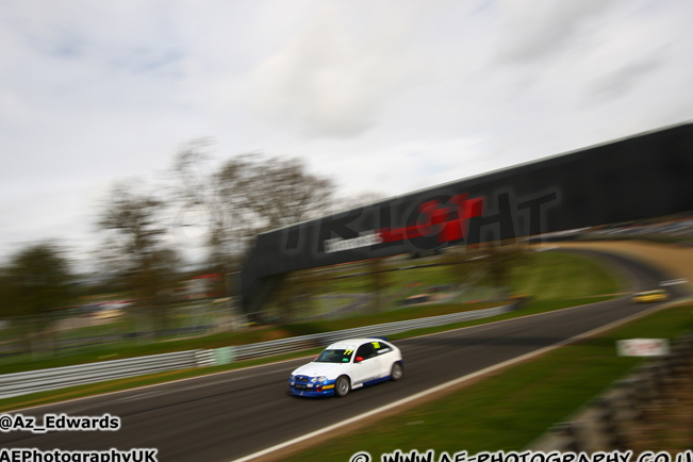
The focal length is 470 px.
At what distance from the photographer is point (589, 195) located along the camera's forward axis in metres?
14.8

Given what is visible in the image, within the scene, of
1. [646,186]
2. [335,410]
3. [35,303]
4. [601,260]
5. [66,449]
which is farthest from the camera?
[601,260]

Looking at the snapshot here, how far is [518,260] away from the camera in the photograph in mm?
50333

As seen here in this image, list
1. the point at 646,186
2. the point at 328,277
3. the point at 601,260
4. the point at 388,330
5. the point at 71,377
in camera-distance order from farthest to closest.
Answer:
the point at 601,260, the point at 328,277, the point at 388,330, the point at 71,377, the point at 646,186

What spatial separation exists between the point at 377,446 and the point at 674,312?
27.7m

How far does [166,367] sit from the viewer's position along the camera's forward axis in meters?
21.0

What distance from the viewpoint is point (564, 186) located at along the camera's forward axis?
15235 mm

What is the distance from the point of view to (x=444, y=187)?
18172 mm

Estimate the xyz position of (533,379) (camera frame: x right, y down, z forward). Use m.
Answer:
(5.07, 4.02, 12.92)

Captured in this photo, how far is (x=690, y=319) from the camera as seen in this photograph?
2351cm

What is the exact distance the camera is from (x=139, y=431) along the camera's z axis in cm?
1033

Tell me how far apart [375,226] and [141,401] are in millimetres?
10952

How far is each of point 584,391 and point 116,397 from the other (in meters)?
14.0

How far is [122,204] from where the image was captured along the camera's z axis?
31.1 meters

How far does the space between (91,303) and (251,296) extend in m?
10.1

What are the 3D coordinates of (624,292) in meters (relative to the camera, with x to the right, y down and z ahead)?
(30.46, 6.72, 52.51)

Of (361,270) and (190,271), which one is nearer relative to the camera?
(190,271)

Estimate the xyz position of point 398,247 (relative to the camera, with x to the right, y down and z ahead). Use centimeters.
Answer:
(212, 67, 1928)

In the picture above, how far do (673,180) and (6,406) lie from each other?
21.3 metres

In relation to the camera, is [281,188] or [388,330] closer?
[388,330]

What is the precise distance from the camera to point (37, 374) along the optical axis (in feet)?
55.6

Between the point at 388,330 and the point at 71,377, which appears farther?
the point at 388,330

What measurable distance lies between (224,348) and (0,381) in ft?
28.9
